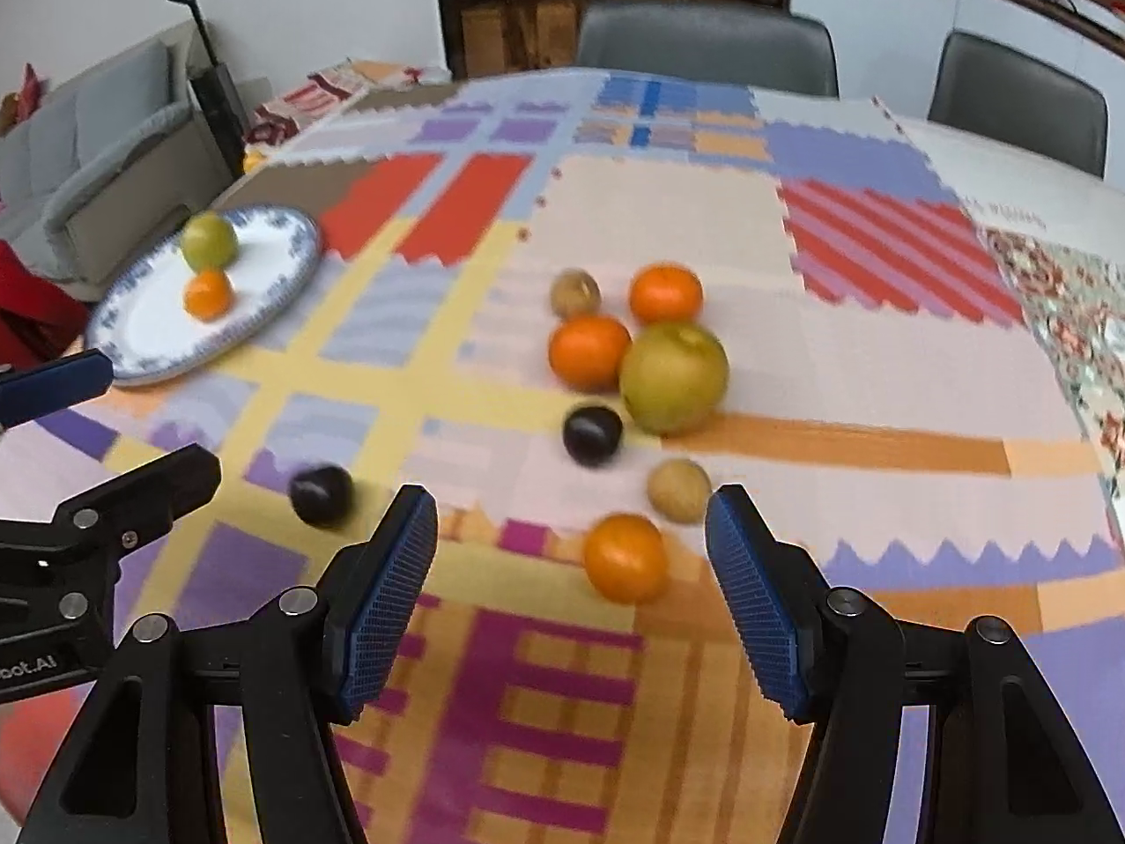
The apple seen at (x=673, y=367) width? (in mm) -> About 46mm across.
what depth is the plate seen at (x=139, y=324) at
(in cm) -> 32.3cm from the camera.
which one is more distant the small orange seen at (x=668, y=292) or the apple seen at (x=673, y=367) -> That's the small orange.
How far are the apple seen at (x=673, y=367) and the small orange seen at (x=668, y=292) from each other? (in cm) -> Straight line: 6.5cm.
